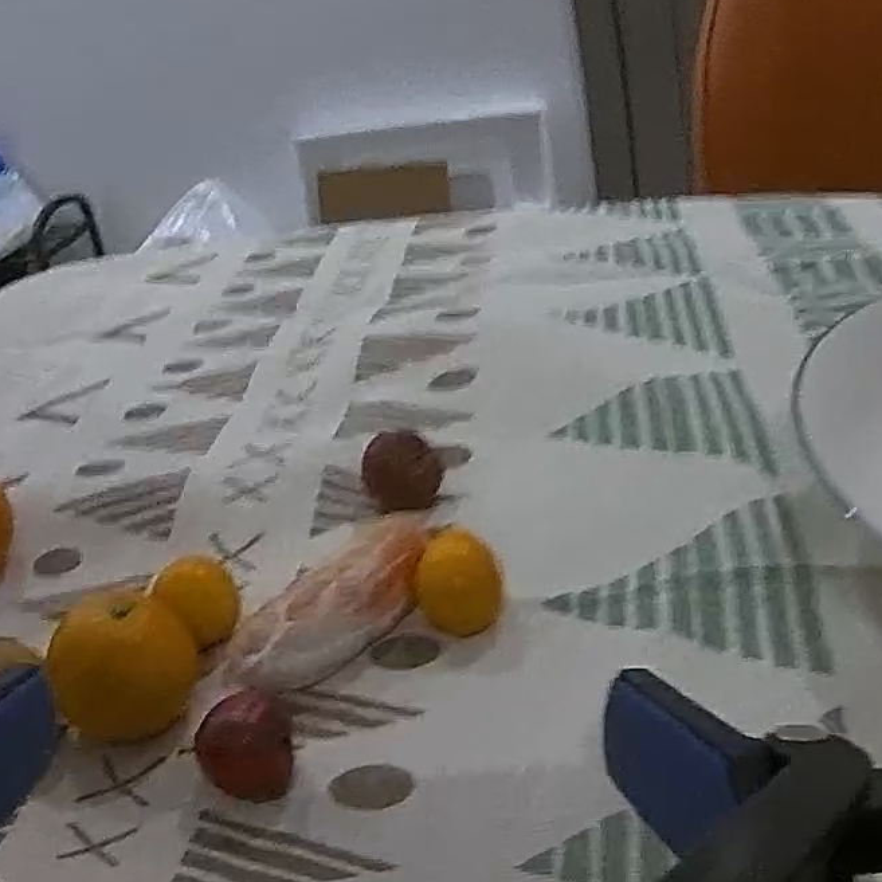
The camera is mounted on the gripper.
- Would the NumPy slice img[:, :img.shape[1] // 2] include the dark red fruit at (x=240, y=748)?
- yes
- Starting at the dark red fruit at (x=240, y=748) and applying the offset to the small yellow fruit at (x=457, y=572) twice, on which side of the small yellow fruit at (x=457, y=572) do you land, right or left?
- right
- Taking image rows numbered from the top, is the row of the dark red fruit at (x=240, y=748) minus the row of the small yellow fruit at (x=457, y=572) negative or positive?
- positive
